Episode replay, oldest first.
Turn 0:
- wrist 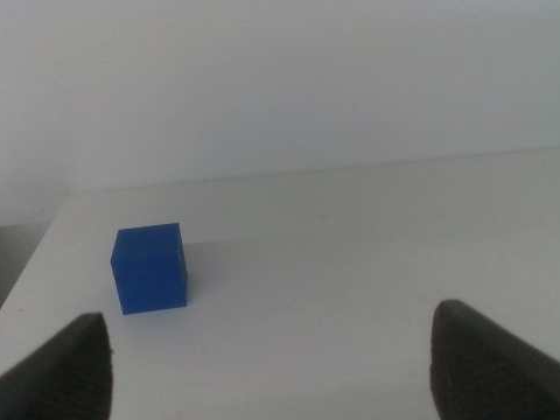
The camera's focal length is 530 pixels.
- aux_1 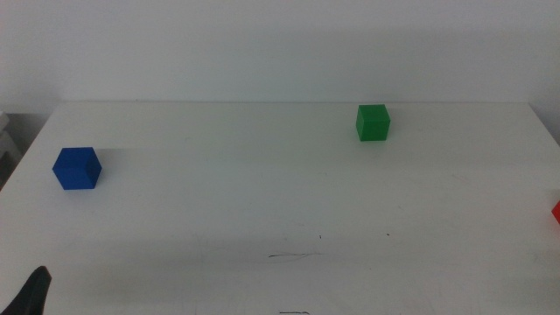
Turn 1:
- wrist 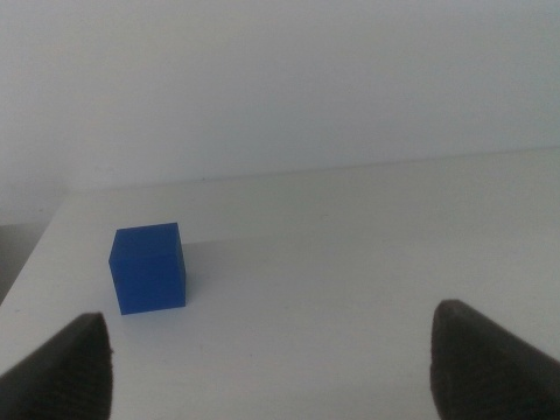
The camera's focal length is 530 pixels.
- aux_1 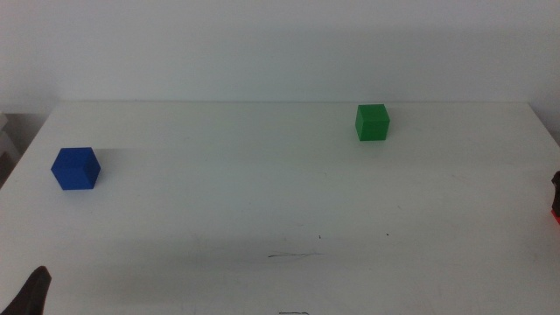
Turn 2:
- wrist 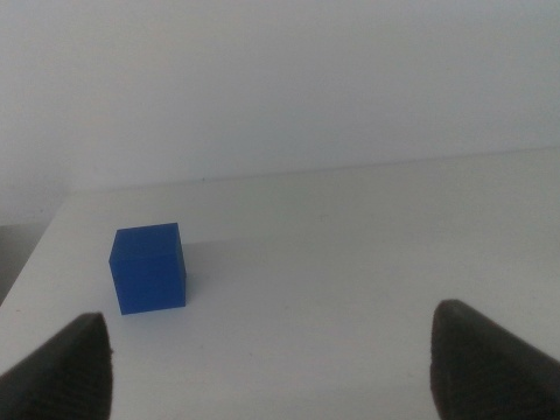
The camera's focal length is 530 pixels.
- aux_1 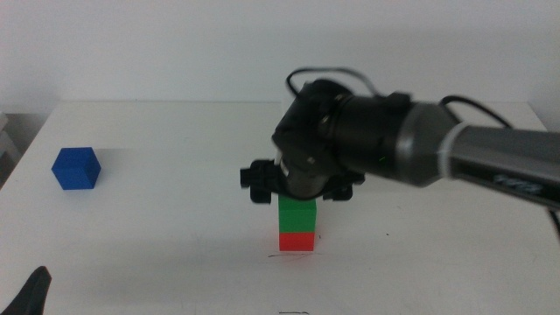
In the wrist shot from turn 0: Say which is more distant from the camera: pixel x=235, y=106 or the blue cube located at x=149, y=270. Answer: Pixel x=235, y=106.
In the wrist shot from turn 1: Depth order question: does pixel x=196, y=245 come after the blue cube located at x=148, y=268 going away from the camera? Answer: Yes.
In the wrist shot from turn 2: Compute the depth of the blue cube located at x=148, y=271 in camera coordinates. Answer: 0.400 m.
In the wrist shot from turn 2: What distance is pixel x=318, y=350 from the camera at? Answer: 0.364 m.
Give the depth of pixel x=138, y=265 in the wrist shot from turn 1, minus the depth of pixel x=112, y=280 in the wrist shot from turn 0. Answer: -0.067 m.
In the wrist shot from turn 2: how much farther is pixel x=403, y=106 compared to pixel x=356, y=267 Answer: 0.159 m.
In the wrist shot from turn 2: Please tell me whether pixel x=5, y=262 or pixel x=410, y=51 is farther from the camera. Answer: Pixel x=5, y=262.
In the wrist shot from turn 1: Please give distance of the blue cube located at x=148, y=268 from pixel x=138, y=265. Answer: 0.008 m.
